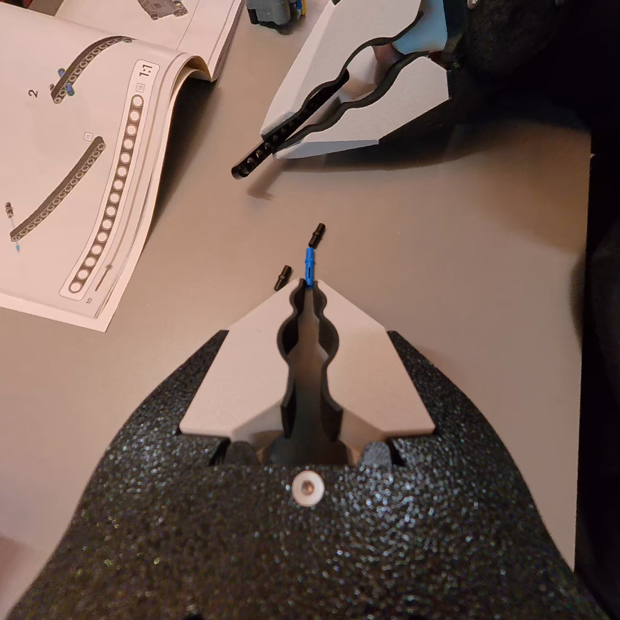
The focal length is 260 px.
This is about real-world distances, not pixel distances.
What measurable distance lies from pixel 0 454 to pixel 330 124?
23.6 centimetres

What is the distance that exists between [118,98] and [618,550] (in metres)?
0.35

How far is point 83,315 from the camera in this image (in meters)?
0.14

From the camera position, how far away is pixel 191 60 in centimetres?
16.2

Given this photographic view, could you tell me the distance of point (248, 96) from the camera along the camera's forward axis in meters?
0.19

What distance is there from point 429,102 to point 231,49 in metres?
0.16

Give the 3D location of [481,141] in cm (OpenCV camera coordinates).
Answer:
(12.4, -12.2, 18.8)

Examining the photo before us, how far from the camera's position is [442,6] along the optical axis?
13.0 cm

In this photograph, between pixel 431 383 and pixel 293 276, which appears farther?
pixel 293 276

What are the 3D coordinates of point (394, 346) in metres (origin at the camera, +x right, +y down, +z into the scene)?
(0.029, 0.013, 0.090)

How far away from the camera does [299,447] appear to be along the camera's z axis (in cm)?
13.2

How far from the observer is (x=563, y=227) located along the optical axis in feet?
0.57

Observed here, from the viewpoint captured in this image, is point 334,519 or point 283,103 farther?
point 283,103

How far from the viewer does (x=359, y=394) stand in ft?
0.24

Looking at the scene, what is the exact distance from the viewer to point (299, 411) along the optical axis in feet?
0.45

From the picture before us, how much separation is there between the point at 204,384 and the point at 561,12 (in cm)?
22.5

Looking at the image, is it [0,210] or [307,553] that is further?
[0,210]

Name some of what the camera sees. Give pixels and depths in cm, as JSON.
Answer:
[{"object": "blue pin", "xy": [309, 266], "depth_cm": 15.2}, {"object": "open instruction booklet", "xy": [84, 168], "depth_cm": 15.3}, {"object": "beam", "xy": [255, 157], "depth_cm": 15.0}, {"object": "grey table", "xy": [436, 251], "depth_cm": 16.4}]
